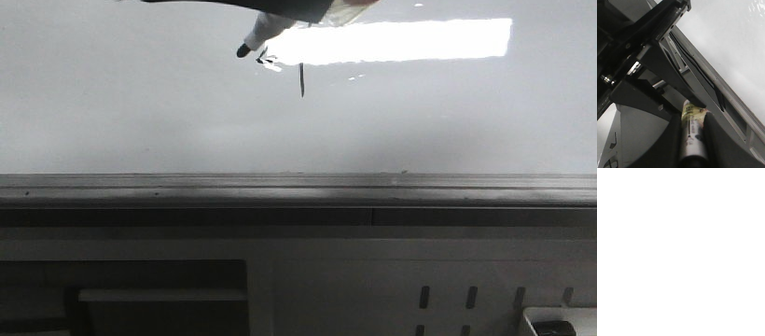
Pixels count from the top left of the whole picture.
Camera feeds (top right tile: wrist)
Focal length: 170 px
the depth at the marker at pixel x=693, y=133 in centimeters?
~9.3 centimeters.
